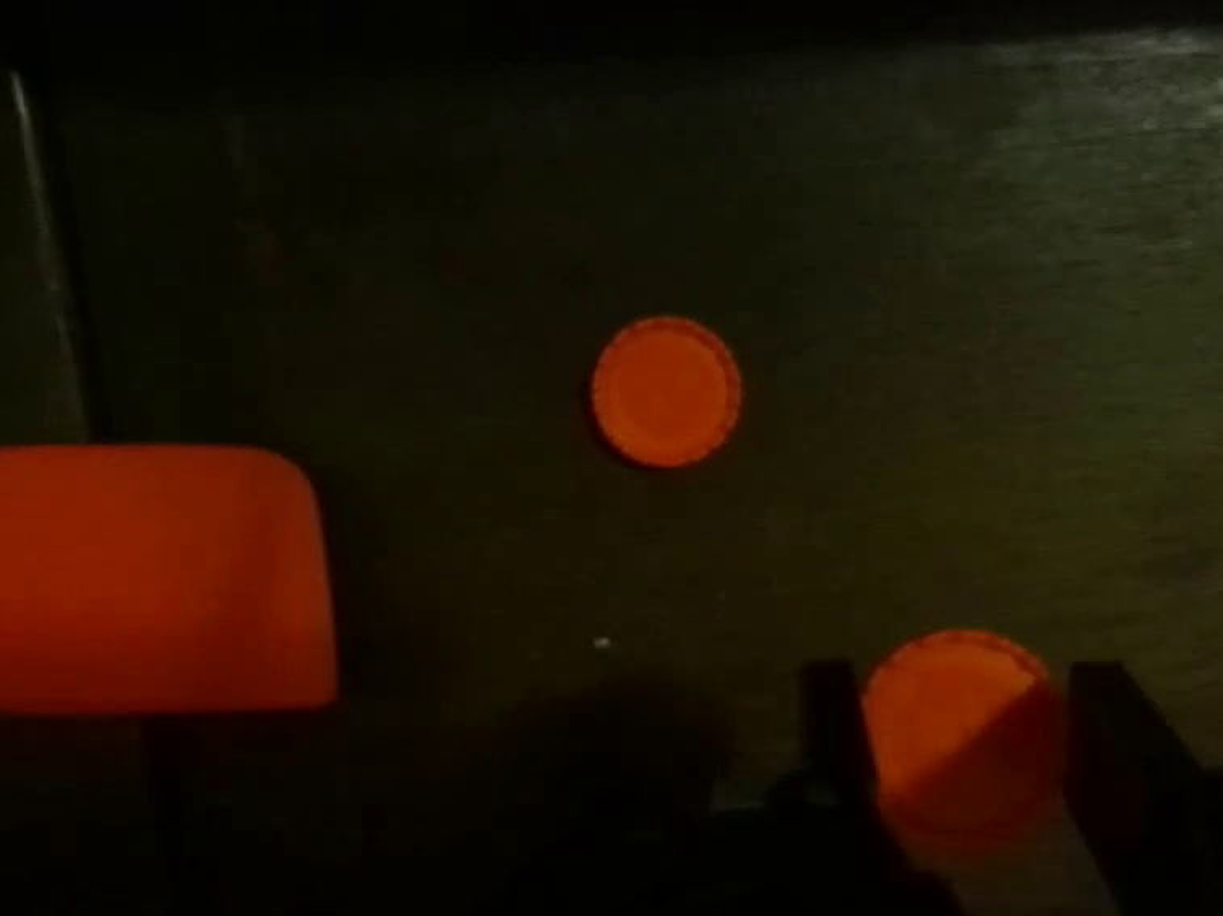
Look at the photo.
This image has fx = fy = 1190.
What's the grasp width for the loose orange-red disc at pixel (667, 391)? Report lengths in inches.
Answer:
I'd put it at 1.3 in.
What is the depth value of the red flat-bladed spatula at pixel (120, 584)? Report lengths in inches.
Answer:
Approximately 10.0 in.
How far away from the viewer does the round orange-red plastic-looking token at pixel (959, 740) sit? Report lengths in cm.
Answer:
Close to 18.2 cm.
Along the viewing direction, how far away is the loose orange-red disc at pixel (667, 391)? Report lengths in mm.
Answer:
It's 256 mm away.
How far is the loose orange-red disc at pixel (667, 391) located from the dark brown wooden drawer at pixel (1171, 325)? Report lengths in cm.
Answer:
11.3 cm or so.
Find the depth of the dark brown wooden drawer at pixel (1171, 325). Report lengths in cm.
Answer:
That's 26.4 cm.
